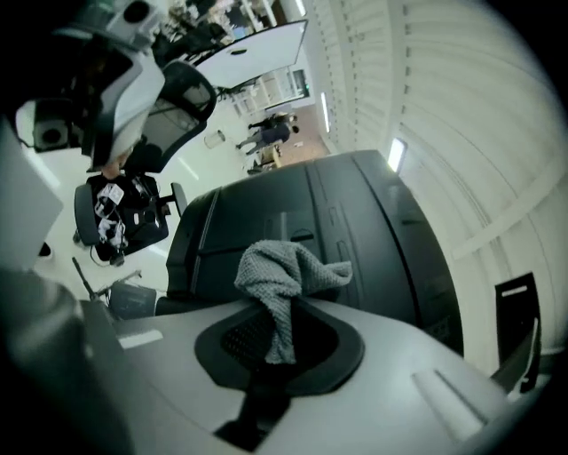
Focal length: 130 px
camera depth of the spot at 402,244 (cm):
20.1
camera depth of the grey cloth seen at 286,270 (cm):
9.9
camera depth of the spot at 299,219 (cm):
18.7
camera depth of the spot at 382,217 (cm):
23.8
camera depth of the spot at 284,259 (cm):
9.9
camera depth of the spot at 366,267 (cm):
20.1
